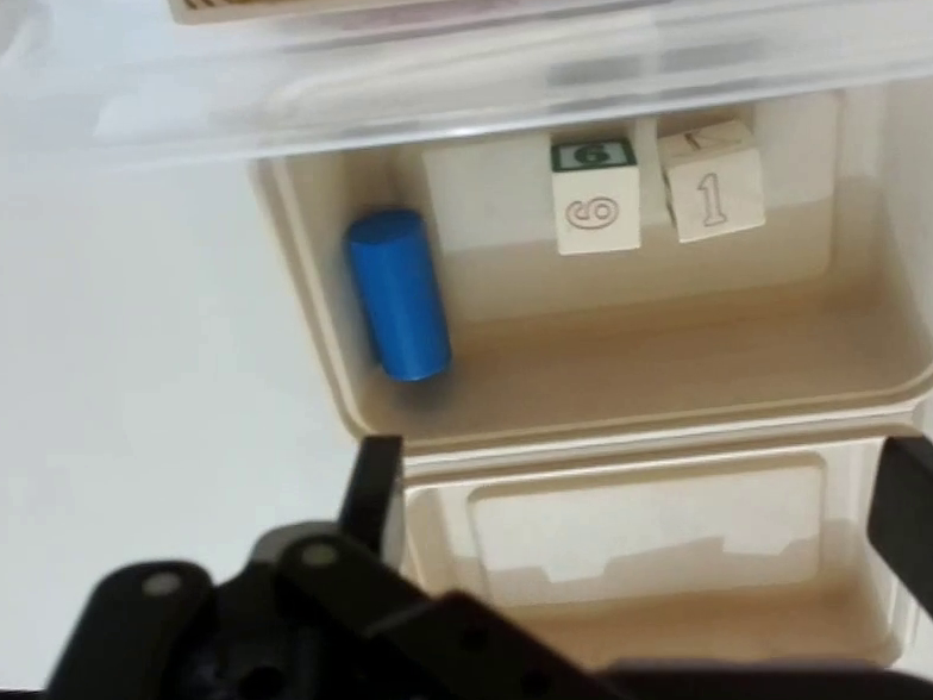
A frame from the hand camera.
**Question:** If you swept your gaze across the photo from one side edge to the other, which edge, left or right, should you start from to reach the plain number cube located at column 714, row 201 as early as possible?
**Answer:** Right

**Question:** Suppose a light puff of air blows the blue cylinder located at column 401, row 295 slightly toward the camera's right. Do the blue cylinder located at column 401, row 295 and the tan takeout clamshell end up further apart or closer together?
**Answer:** Closer together

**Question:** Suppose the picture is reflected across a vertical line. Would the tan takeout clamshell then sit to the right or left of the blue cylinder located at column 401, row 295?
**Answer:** Left

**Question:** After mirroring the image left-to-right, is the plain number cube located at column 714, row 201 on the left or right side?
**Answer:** Left

